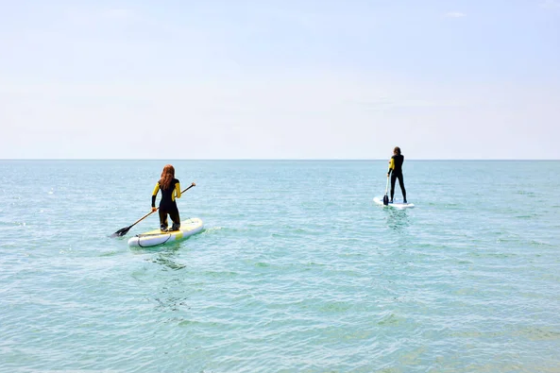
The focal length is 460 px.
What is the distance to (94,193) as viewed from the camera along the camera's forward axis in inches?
1853

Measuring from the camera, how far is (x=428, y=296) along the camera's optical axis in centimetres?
1025

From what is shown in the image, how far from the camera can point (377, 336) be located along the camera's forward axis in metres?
8.16

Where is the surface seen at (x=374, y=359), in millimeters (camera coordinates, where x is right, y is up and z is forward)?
(1499, -2744, 7305)

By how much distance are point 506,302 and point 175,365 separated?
7.01 m

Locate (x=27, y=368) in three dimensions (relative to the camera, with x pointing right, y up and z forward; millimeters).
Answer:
(-3898, -2819, 7130)

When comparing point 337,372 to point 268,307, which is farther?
point 268,307

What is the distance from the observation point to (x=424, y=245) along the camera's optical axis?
53.0ft

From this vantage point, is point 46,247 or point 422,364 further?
point 46,247

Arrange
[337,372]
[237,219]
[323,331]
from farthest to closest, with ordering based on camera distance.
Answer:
[237,219]
[323,331]
[337,372]

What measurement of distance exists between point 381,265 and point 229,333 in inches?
247

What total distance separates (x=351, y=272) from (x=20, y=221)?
19.6 meters

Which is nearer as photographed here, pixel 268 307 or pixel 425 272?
pixel 268 307

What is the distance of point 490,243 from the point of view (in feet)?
54.1

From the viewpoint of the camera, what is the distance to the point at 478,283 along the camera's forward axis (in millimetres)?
11256

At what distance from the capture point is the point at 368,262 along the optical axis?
1363cm

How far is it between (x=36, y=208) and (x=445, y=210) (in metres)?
26.8

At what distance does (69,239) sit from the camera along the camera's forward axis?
60.5 feet

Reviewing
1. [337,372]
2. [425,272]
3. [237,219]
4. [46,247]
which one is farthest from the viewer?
[237,219]

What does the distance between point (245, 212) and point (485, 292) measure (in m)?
18.2

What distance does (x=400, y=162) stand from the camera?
24404mm

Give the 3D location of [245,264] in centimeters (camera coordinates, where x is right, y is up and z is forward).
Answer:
(-103, -230, 1353)

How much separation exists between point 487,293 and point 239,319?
5.73m
